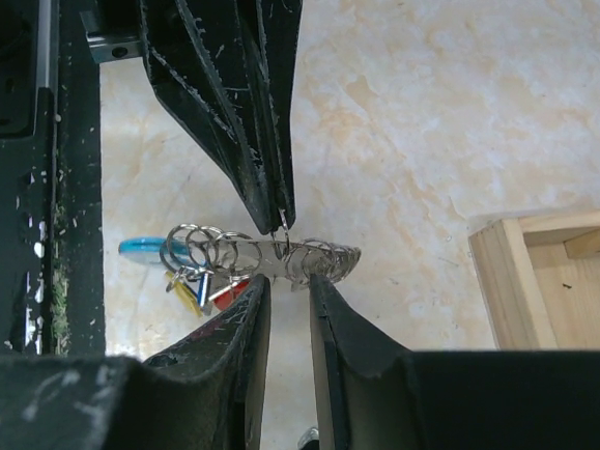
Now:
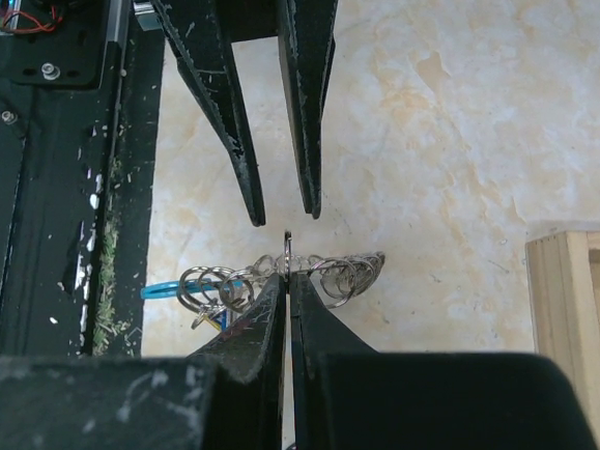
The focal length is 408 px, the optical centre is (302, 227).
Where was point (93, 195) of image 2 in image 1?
[38, 243]
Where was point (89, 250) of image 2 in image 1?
[38, 301]
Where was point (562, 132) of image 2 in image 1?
[481, 135]
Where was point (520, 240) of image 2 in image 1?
[463, 234]
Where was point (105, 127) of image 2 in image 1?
[43, 172]
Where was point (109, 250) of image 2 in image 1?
[60, 299]
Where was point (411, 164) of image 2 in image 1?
[355, 177]
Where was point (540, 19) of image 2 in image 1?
[446, 40]
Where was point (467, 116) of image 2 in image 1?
[398, 129]
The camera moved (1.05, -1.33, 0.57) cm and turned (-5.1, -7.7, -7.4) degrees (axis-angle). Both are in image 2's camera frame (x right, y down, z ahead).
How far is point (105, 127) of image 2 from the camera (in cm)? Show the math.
Match in image 1: (43, 172)
Lens distortion: small
Without the rotation = (43, 172) rotated by (5.1, 7.7, 7.4) degrees = (121, 112)
Parallax in x = 121 − 105 = 16 px
Pixels from centre = 121 − 302 = -181 px
Depth = (focal length × move right − pixels from centre × move ahead) / parallax = (408 × 1.05 − (-181) × 0.57) / 16 = (428.4 − (-103.17)) / 16 = 531.57 / 16 = 33.2 cm
